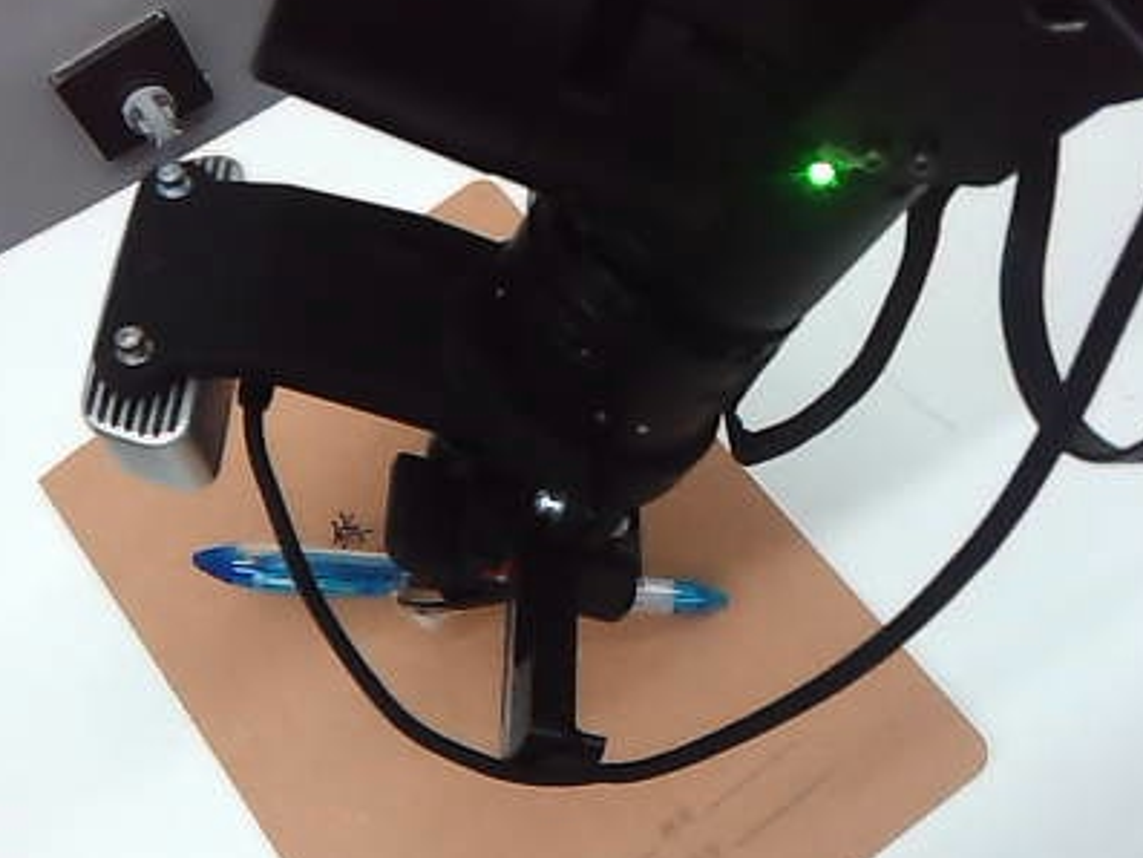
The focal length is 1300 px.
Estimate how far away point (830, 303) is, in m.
0.42
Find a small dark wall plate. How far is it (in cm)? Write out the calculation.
Pixel: (136, 79)
Endpoints: (78, 124), (191, 56)
Size in the image = sqrt((191 - 78)^2 + (124 - 56)^2) = 132 px
Physical size ≈ 8.9 cm
Depth = focal length * physical size / size in the image = 1300 * 8.9 / 132 = 87.7 cm
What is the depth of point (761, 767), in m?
0.37
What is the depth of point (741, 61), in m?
0.18
